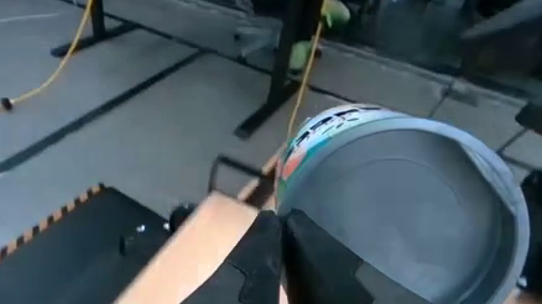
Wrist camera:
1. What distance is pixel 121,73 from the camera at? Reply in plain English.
Along the camera's viewing axis, pixel 121,73 is 96 inches out.
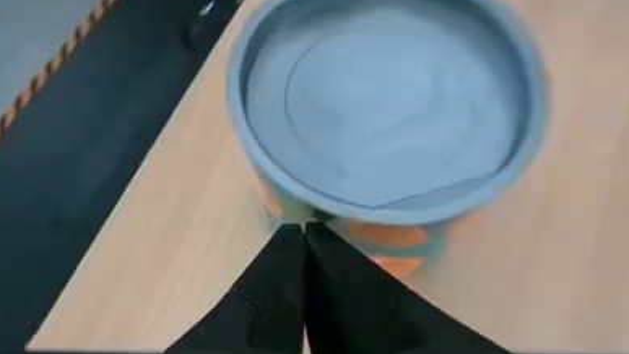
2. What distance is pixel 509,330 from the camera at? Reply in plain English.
Along the camera's viewing axis, pixel 509,330 is 6 inches out.
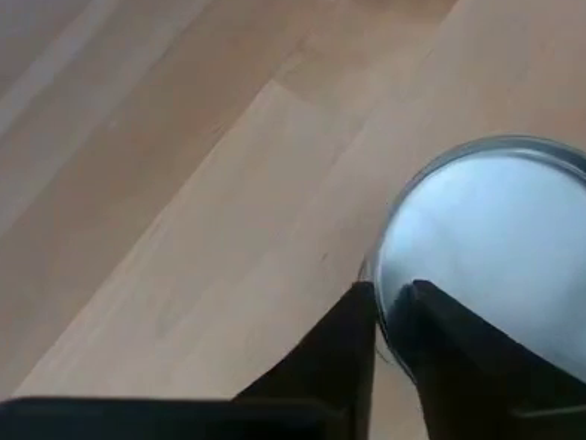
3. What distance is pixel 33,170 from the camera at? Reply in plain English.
Along the camera's viewing axis, pixel 33,170 is 9 inches out.
